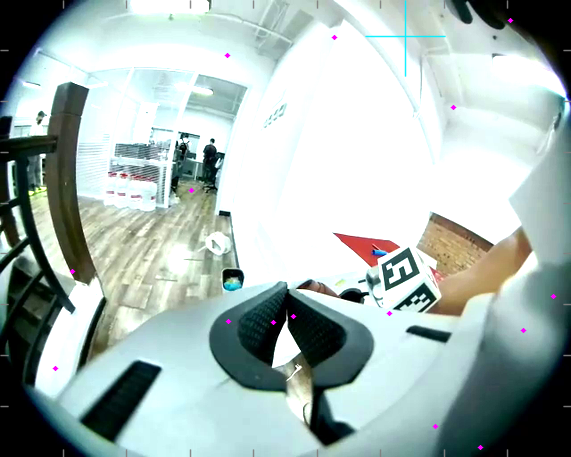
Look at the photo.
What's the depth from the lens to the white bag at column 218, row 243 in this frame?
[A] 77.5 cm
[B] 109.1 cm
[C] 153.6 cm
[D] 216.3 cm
C
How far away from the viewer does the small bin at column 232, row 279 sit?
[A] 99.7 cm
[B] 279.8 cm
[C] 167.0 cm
A
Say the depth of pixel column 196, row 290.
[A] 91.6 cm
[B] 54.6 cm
A
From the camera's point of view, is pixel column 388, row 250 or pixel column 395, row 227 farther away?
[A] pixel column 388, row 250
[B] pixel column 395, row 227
B
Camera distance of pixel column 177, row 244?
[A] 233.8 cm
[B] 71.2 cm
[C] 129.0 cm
C
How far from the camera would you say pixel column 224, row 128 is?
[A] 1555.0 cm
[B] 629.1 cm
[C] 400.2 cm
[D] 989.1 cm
C
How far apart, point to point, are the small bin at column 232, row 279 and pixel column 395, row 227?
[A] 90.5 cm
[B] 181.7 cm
B
